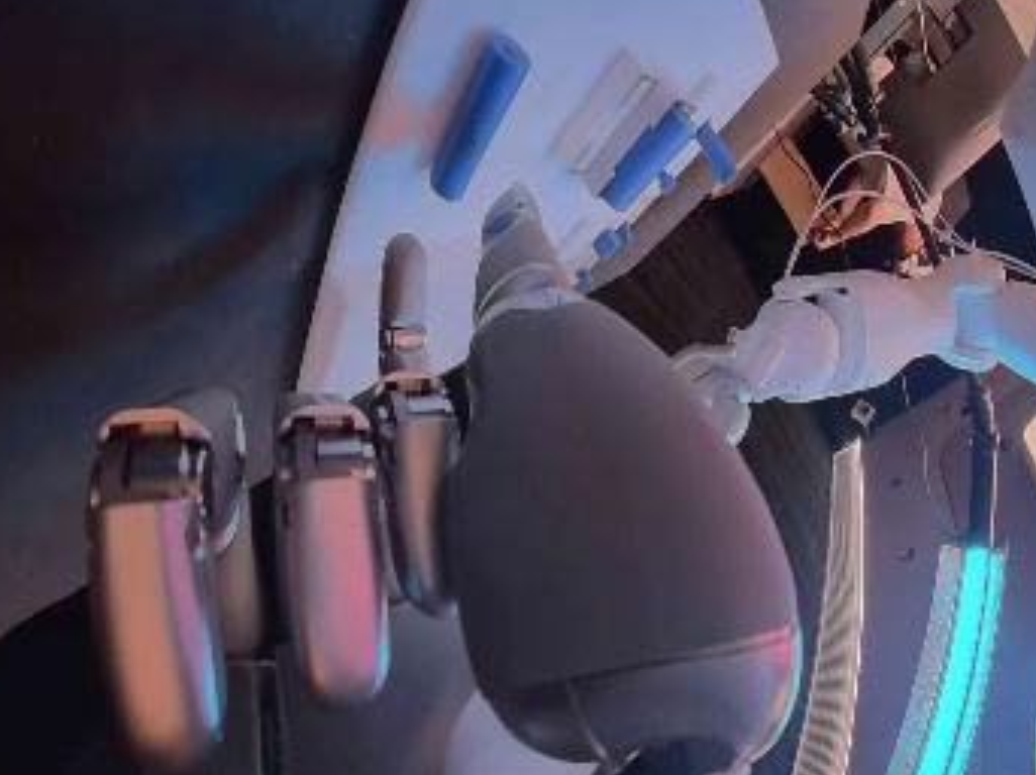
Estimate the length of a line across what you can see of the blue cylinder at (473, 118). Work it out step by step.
Real size ~ 4.9 cm
Edges: (436, 194), (513, 40)
Size in the image = sqrt((513 - 436)**2 + (194 - 40)**2) = 172 px
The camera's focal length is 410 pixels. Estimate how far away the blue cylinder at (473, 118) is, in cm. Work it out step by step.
Distance = focal length * real size / size in the image = 410 * 4.9 / 172 = 11.7 cm
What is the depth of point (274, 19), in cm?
7.2
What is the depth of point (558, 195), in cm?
24.0
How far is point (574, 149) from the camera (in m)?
0.18
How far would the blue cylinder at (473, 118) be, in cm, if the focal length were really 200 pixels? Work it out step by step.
Distance = focal length * real size / size in the image = 200 * 4.9 / 172 = 5.7 cm
